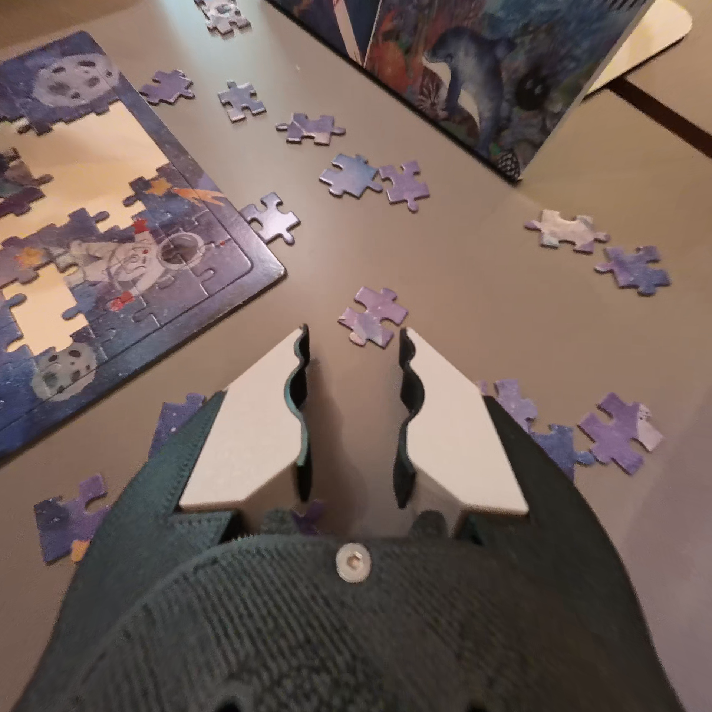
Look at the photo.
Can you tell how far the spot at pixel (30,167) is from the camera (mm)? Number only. 207
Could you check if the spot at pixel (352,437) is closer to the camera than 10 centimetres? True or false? false
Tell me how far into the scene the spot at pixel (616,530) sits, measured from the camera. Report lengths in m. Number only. 0.136
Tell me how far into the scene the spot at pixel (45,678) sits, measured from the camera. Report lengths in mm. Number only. 41
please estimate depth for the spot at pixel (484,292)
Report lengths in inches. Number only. 6.9
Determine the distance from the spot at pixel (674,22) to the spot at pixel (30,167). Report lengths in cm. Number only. 50.9
